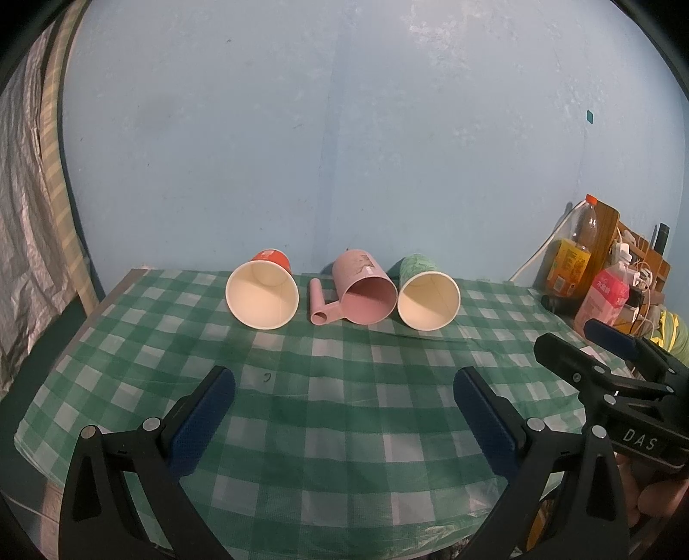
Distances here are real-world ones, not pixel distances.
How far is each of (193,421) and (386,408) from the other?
0.680ft

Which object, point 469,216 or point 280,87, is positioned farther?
point 469,216

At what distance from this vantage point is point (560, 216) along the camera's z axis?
43.4 centimetres

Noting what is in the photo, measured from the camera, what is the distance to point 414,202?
0.403 meters

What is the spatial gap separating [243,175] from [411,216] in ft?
0.903

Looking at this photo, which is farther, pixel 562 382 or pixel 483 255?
pixel 483 255

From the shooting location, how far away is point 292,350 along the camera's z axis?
292mm

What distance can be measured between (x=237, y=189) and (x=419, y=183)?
0.283m

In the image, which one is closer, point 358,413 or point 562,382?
point 358,413

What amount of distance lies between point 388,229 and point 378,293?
0.124 m

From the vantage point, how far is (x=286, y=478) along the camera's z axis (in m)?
0.166

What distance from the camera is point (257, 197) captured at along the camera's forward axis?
0.372 metres

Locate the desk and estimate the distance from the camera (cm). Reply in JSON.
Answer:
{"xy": [327, 414], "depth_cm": 22.6}

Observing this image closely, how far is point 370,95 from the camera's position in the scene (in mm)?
305

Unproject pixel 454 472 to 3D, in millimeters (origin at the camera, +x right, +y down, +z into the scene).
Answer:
(100, 161, 179)

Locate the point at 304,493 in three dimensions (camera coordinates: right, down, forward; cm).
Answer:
(-2.9, 15.5, 15.7)

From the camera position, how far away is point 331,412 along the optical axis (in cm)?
22.8

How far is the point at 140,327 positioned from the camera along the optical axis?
0.272m
